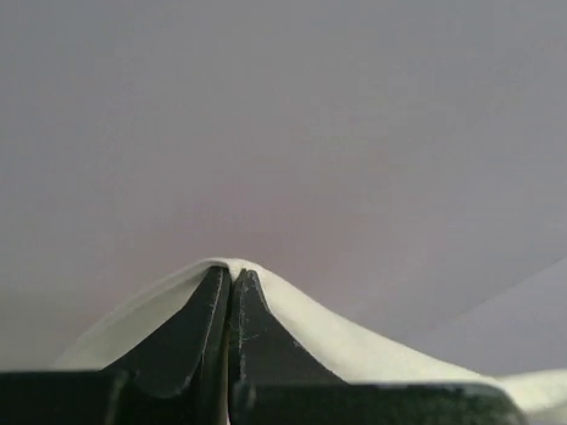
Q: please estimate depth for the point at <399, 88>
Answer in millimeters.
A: 353 mm
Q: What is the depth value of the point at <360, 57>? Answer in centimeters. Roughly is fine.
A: 32 cm
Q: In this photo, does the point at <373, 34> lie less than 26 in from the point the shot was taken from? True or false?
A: true
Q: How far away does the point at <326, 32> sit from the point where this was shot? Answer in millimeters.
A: 290 mm
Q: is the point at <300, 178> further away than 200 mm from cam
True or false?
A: true
